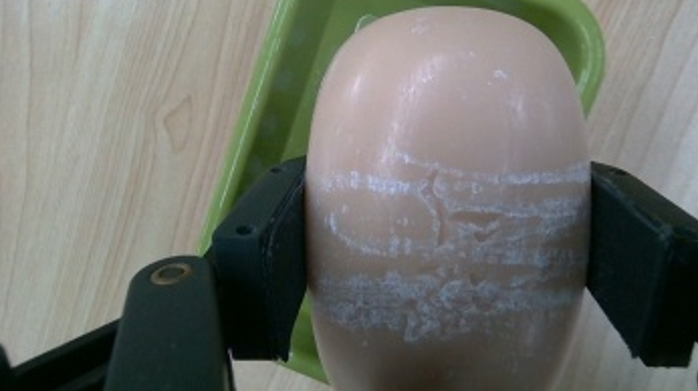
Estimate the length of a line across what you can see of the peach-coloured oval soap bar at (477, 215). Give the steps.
True size ≈ 5.3 cm
Endpoints: (307, 215), (588, 215)
Apparent size = 588 − 307 = 281 px
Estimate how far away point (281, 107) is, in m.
0.130
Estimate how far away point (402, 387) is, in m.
0.078
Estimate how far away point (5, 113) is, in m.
0.177
